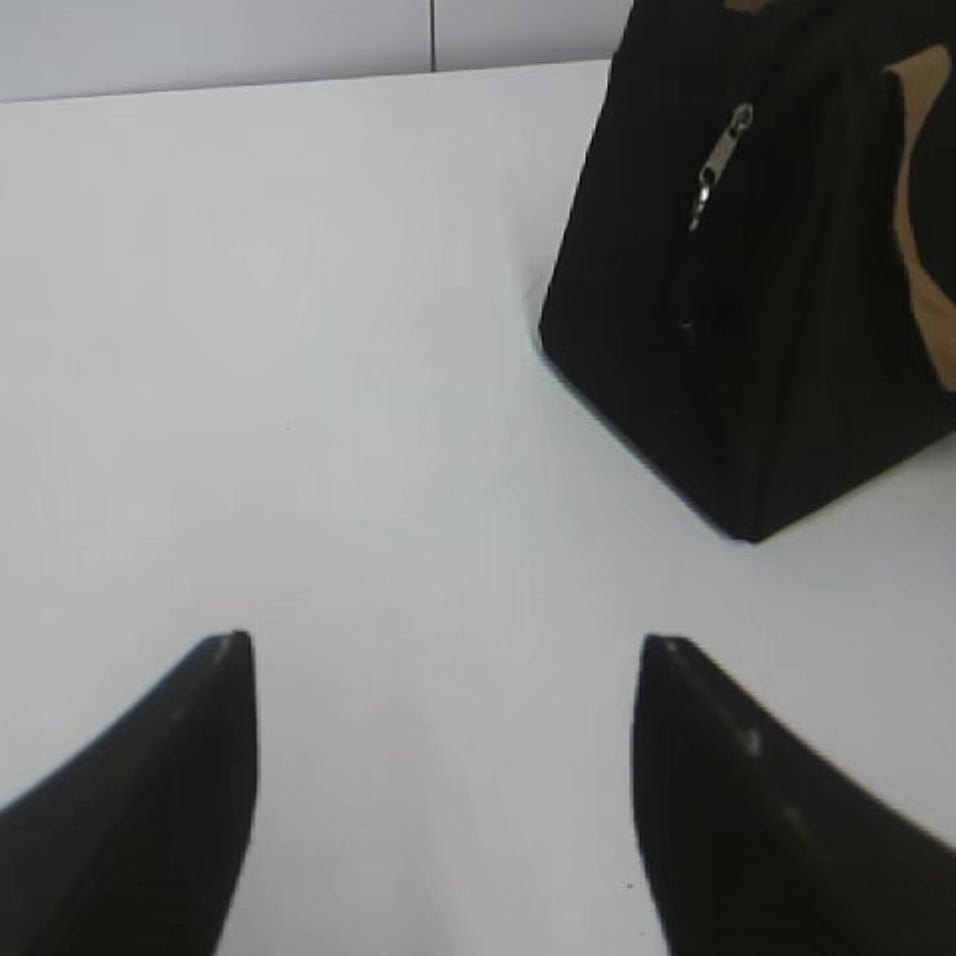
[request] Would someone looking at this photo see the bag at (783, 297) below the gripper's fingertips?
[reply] no
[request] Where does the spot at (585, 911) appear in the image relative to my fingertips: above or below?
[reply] below
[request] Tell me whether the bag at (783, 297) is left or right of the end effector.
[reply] right
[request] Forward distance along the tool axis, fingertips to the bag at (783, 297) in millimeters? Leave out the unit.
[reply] 236
